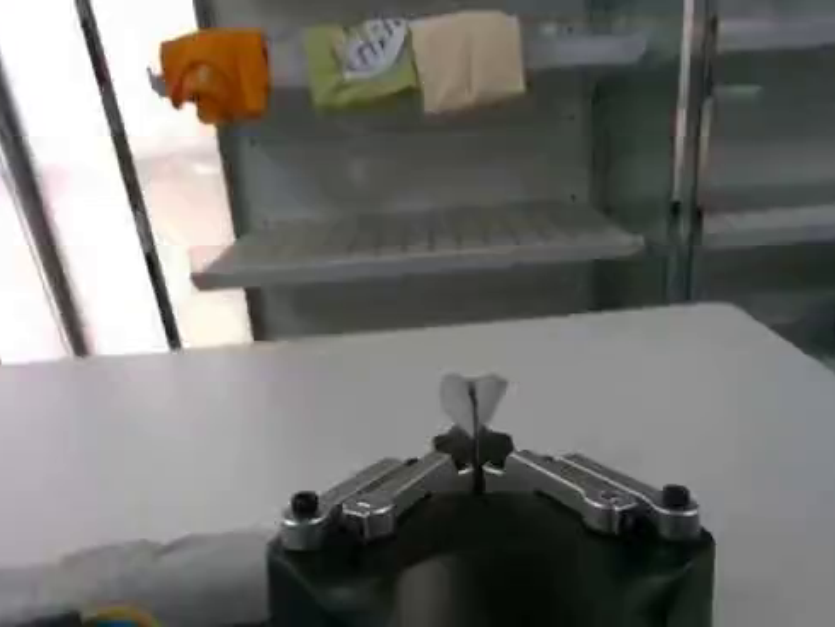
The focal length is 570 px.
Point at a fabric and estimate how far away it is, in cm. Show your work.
Pixel: (469, 45)
Opposite edges: (417, 68), (522, 52)
Span in pixels = √((522 - 417)² + (68 - 52)²) = 106 px
Physical span ≈ 18.7 cm
Depth = focal length × physical span / span in pixels = 570 × 18.7 / 106 = 100.6 cm
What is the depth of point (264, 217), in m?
1.457
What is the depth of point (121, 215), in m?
1.681
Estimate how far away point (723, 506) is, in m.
0.320
